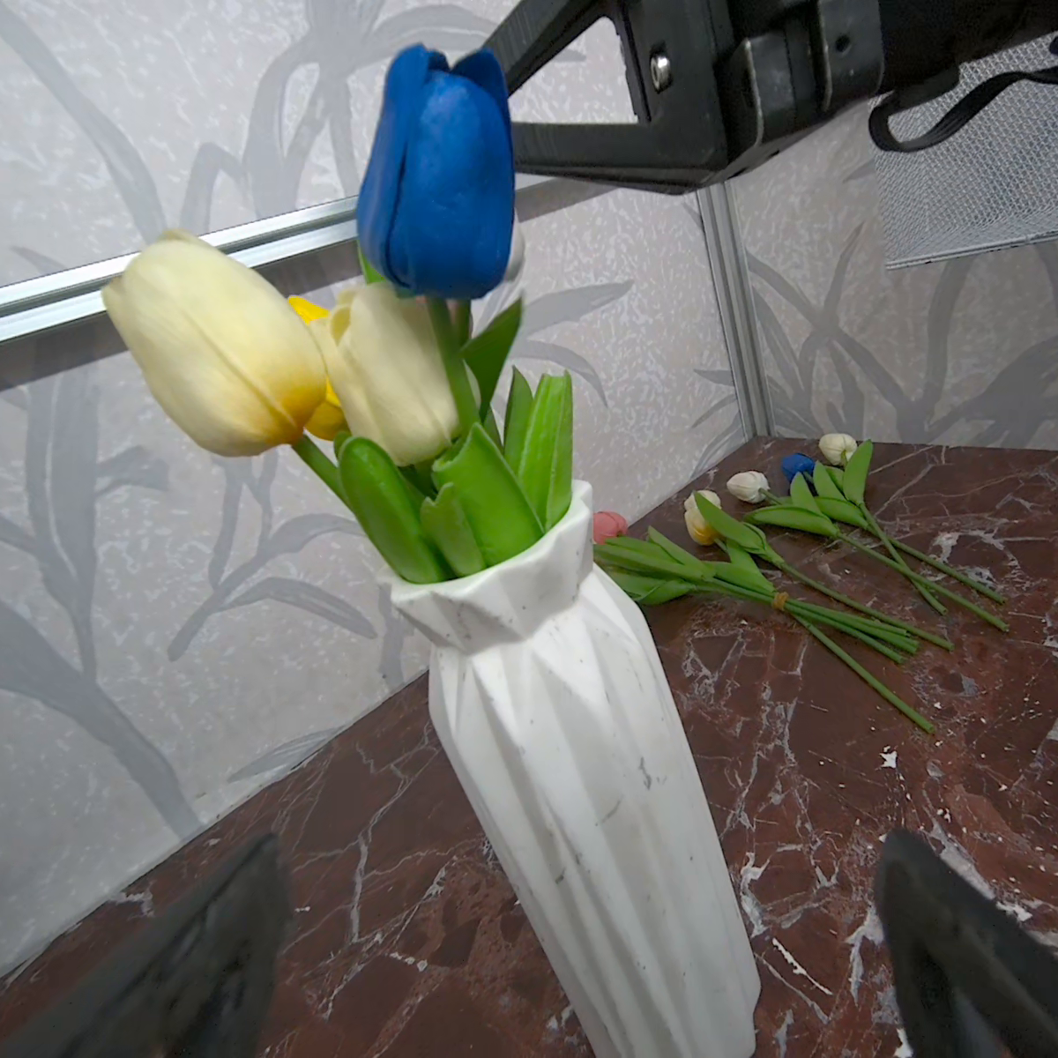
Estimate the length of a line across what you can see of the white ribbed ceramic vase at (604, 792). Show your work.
Actual span ≈ 7.3 cm
Edge pixels: (490, 840), (691, 757)
Span in the image = sqrt((691 - 490)^2 + (840 - 757)^2) = 217 px
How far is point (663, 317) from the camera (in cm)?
78.4
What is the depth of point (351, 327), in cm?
14.3
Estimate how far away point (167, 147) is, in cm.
46.2
